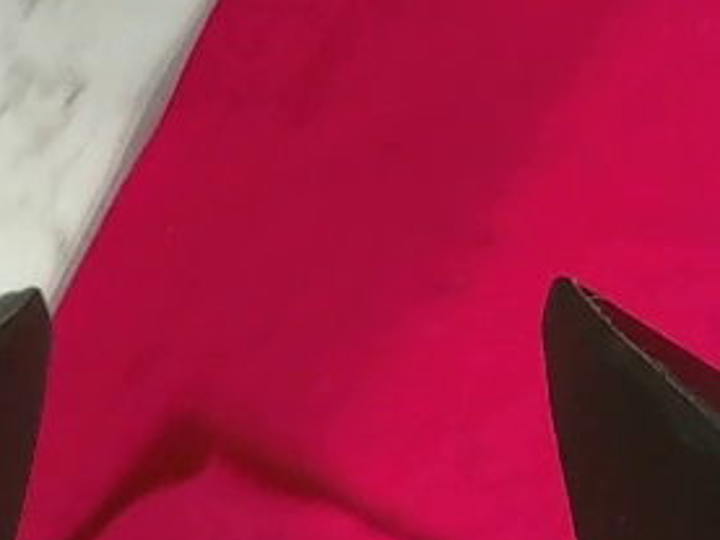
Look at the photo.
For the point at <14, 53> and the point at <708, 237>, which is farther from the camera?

the point at <708, 237>

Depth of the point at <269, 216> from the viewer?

About 23.3 cm.

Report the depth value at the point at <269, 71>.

The point at <269, 71> sits about 21.8 cm away.

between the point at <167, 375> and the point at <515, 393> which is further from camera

Farther: the point at <515, 393>

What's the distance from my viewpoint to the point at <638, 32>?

Estimated at 24.7 cm.

